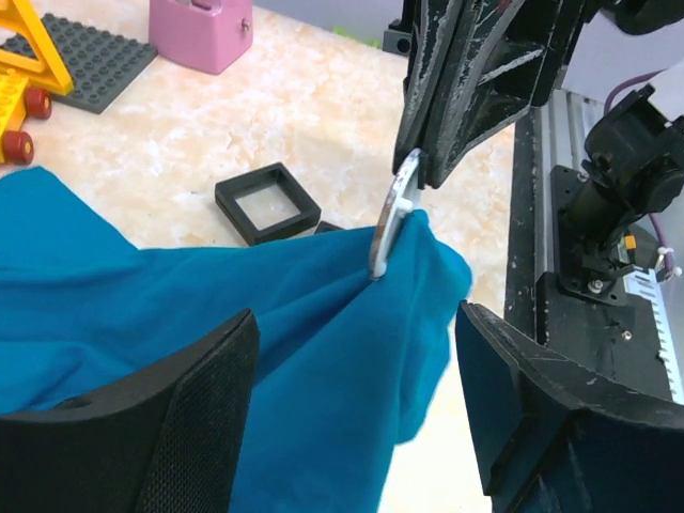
(1) What's the distance to the spot at pixel (63, 184) from the camera position?
Solution: 38.5 cm
(2) From this vantage point, how far off is the spot at pixel (322, 55)?
Solution: 62.2 cm
(3) I want to know how far the spot at pixel (506, 141) is from the spot at pixel (164, 146).
Solution: 40.7 cm
(4) Measure the spot at pixel (670, 332) to the spot at pixel (322, 55), straight line.
Solution: 52.4 cm
(5) Estimate the distance between the camera and the spot at pixel (164, 146).
Solution: 45.7 cm
